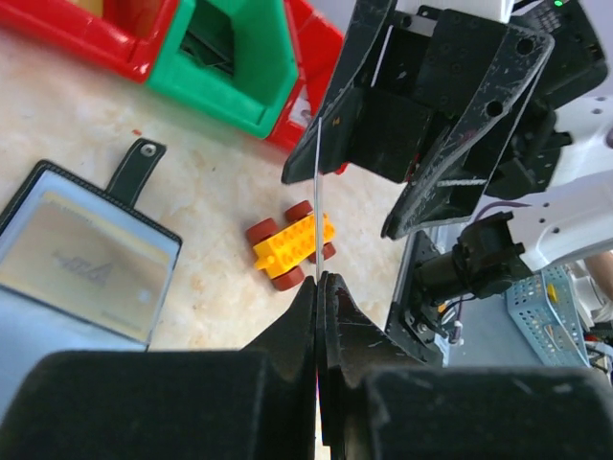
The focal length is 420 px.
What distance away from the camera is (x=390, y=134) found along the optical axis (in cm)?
25.2

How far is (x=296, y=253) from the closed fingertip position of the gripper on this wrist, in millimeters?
214

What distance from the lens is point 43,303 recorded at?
0.740ft

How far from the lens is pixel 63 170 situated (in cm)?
26.5

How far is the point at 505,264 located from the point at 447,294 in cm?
9.8

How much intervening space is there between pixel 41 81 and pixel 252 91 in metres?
0.181

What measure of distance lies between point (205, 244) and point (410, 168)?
172mm

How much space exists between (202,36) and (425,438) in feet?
1.465

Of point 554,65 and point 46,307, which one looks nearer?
point 46,307

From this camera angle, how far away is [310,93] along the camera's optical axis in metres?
0.537

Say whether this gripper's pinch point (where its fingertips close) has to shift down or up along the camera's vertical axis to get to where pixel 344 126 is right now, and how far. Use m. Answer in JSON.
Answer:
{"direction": "up", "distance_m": 0.079}

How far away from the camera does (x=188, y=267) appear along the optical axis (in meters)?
0.314

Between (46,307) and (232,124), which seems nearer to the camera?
(46,307)

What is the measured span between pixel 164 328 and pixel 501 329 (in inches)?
27.70

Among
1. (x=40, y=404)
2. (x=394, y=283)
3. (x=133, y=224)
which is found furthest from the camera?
(x=394, y=283)

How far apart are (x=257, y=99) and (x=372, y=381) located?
15.45 inches

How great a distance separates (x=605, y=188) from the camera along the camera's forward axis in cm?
42.8

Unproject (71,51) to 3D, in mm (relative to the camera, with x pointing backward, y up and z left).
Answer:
(-280, 119, 156)

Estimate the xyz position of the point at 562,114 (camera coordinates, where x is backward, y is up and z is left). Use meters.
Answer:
(-0.332, 0.096, -0.213)

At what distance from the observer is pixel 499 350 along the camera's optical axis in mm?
729

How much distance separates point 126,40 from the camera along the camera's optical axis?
0.292 metres

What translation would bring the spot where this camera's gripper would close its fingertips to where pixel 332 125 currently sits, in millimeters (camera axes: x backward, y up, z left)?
(-73, 76, -8)

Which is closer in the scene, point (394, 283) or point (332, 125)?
point (332, 125)

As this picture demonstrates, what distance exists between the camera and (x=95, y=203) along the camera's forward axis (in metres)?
0.268

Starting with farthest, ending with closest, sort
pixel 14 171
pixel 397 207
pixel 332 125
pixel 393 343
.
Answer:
pixel 14 171, pixel 332 125, pixel 397 207, pixel 393 343

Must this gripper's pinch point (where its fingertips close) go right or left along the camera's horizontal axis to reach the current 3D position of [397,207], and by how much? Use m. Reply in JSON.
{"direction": "right", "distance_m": 0.034}

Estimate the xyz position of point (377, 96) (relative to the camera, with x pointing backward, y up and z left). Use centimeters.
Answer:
(-24.8, 8.1, -4.3)
